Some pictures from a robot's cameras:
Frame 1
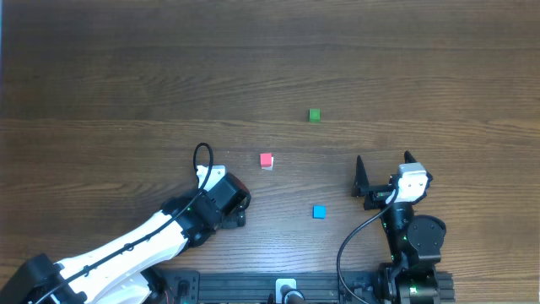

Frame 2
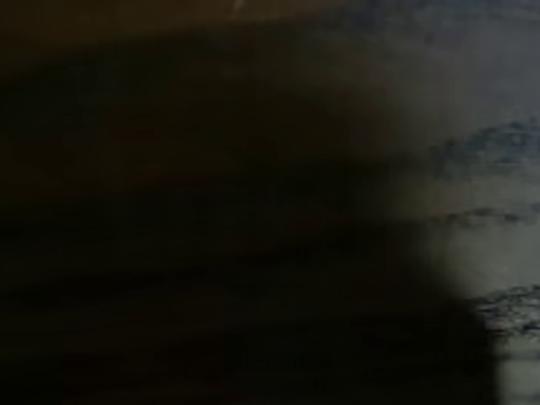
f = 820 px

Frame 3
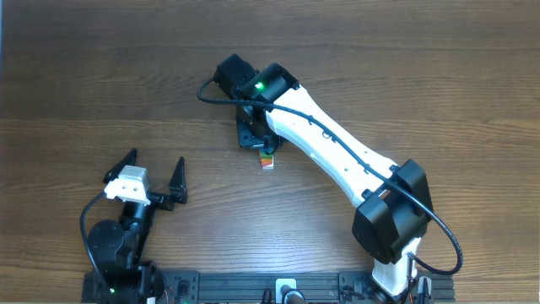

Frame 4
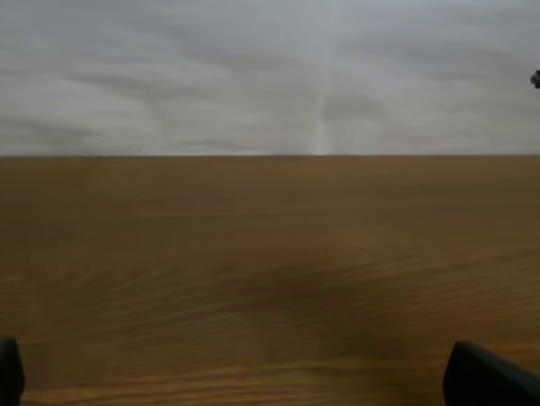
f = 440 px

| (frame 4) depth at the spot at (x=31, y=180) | 52.2 centimetres. |
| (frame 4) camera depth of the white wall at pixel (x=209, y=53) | 58.5 centimetres. |
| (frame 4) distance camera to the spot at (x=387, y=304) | 40.0 centimetres. |
